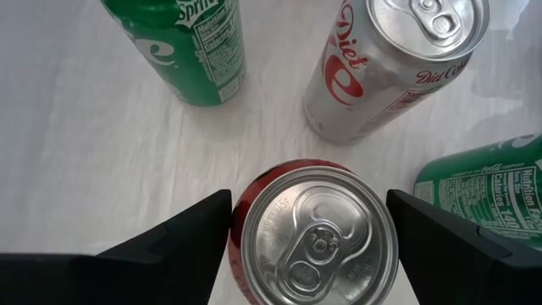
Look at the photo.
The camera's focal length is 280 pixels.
The estimated depth of the red cola can near x=313, y=233 from the camera is 8.8 centimeters.
The estimated depth of point x=61, y=97 from the camera is 22.1 centimeters.
The estimated depth of point x=215, y=244 from the camera is 8.8 centimeters.
